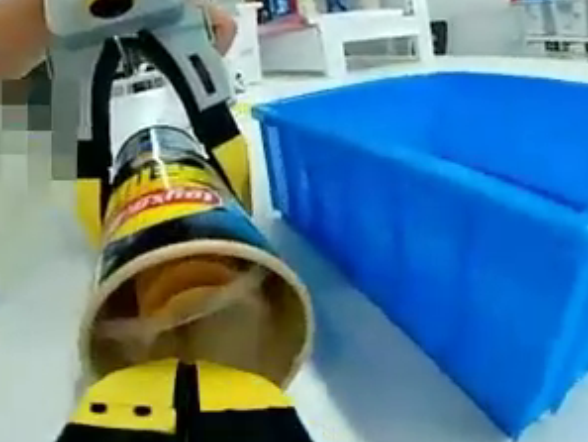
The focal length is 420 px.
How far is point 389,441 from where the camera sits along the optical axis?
4.56 inches

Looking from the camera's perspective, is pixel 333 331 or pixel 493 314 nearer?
pixel 493 314

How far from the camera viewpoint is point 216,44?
0.809 ft

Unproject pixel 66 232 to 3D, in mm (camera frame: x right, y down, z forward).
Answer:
(-175, 13, 289)

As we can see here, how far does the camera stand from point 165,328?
0.124 m

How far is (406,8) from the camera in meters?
1.116

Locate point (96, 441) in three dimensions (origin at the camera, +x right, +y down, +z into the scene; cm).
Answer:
(-3.4, 4.4, 6.5)

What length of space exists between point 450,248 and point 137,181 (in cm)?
11.4

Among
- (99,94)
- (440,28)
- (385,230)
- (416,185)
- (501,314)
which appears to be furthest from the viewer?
(440,28)

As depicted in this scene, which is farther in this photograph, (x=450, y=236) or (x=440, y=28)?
(x=440, y=28)

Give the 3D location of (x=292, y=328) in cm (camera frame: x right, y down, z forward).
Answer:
(0.0, 3.4, 13.2)

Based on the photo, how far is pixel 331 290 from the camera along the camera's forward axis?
0.647ft

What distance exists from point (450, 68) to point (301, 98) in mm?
808

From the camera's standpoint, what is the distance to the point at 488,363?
0.366 feet

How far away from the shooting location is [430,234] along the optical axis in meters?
0.125

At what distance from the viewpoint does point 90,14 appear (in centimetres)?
17.0

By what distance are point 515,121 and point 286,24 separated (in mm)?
978

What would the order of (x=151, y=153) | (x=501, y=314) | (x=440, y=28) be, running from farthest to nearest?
(x=440, y=28) > (x=151, y=153) > (x=501, y=314)

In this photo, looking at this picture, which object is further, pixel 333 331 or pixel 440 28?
pixel 440 28

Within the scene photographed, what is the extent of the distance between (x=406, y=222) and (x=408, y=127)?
18.5cm

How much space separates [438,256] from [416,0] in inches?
48.13

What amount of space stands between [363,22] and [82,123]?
1017mm

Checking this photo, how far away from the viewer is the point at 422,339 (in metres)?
0.148
